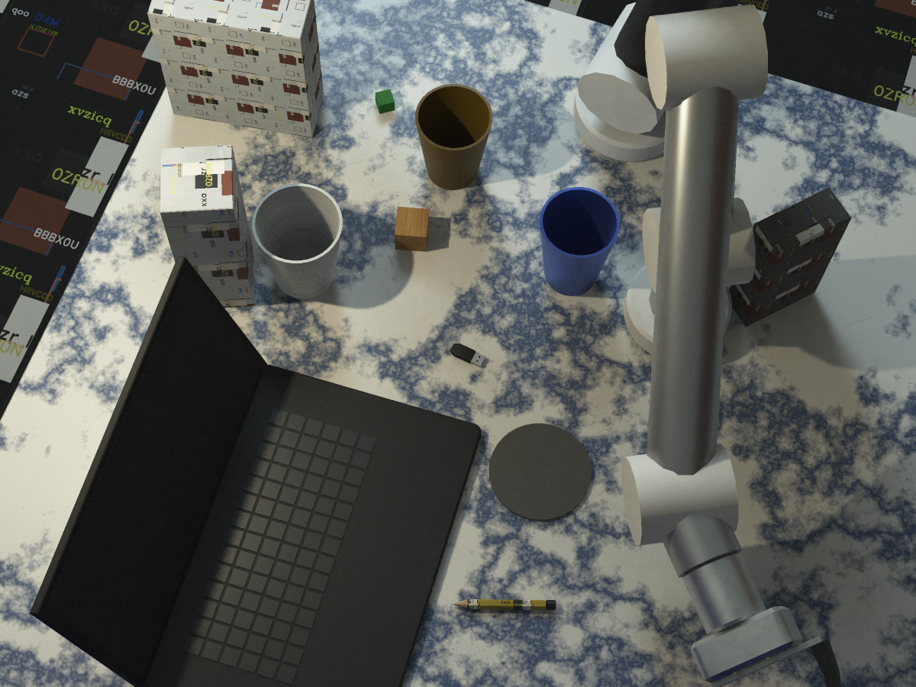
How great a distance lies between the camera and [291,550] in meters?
1.658

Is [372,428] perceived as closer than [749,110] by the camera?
Yes

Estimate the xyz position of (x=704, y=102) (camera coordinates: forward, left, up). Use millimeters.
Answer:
(1484, -218, 213)

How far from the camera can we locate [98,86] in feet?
9.323

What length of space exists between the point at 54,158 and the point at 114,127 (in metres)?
0.111

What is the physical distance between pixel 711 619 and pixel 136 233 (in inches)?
29.30

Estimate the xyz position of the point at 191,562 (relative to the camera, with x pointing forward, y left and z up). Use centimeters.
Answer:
(165.2, 26.2, -21.6)

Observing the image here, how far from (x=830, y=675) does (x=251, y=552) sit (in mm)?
567

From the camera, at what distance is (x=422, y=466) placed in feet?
5.568

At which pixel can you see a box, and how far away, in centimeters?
(208, 219), 159.7 centimeters

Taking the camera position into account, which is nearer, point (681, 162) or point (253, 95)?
point (681, 162)

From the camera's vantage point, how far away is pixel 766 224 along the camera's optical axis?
163.7cm

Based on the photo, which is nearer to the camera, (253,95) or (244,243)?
(244,243)

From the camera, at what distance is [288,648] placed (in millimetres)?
1618

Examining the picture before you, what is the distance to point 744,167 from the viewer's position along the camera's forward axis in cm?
185.9

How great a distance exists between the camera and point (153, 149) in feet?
6.084

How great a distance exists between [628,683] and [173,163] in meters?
0.664

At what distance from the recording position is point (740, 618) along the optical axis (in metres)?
1.510
